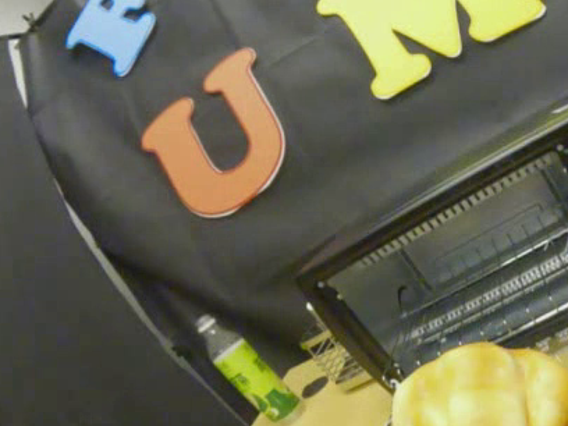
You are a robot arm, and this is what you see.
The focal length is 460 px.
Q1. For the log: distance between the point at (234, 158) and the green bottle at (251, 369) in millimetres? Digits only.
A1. 472

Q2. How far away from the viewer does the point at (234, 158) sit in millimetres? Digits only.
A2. 903

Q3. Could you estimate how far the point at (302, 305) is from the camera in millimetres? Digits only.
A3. 869

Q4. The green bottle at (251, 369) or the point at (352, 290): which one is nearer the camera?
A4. point at (352, 290)

